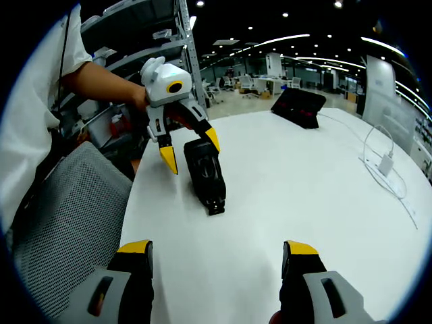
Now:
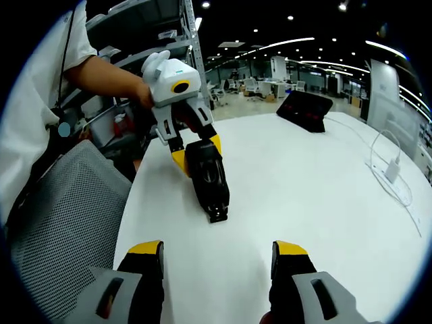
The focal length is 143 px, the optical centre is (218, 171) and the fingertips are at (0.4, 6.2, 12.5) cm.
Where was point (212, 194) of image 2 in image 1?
[210, 188]
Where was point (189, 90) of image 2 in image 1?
[182, 91]
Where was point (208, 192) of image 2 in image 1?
[206, 186]
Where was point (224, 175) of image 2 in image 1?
[220, 170]
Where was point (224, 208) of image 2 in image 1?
[221, 201]
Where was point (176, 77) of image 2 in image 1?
[171, 77]
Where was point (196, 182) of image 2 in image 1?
[194, 178]
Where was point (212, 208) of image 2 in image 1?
[210, 201]
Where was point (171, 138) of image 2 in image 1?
[160, 135]
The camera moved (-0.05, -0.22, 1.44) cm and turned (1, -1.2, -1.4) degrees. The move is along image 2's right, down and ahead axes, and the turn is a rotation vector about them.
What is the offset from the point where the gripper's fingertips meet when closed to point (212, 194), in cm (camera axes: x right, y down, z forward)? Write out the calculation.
Match in image 1: (210, 188)
Lens distortion: small
With the camera's turn undone = (210, 188) rotated by (-1, 1.2, 1.4) degrees = (213, 190)
Parallax in y = 190 - 194 = -4 px, too small to triangulate
Depth by eye ~ 18.6 cm
Right of the camera = (x - centre x) * depth / focal length = (212 - 218) * 18.6 / 143 = -0.8 cm
Down from the camera = (y - centre y) * depth / focal length = (194 - 171) * 18.6 / 143 = 3.0 cm
From the fingertips = (right, down, depth) - fingertips = (-0.8, 3.0, 18.6) - (0.4, 6.2, 12.5) = (-1.2, -3.2, 6.1) cm
Between the fingers? no
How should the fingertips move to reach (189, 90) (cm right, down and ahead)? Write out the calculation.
Match in image 1: (182, 91)
Lens distortion: too large to triangulate
Depth by eye ~ 18.7 cm
Right of the camera ~ -4.3 cm
Down from the camera ~ -12.1 cm
From the fingertips = (right, down, depth) - fingertips = (-4.3, -12.1, 18.7) - (0.4, 6.2, 12.5) = (-4.7, -18.3, 6.2) cm
Between the fingers? no
